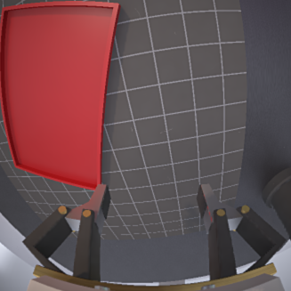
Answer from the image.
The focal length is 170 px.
Query: Guess how far the tray at (56, 86) is from the lens. No need to be exact. Tell me briefly.
Result: About 7 inches from the camera.
Query: Guess how far the spot at (46, 58) is from the lens. No need to be exact. Tell me briefly.
Result: About 6 inches from the camera.
Query: Guess how far the spot at (104, 13) is from the lens. No need to be exact. Tell me briefly.
Result: About 5 inches from the camera.
Query: Guess how far the spot at (81, 88) is from the lens. No need to be exact. Tell me briefly.
Result: About 7 inches from the camera.
Query: Guess how far the spot at (106, 267) is from the lens. No need to be exact. Tell me briefly.
Result: About 19 inches from the camera.
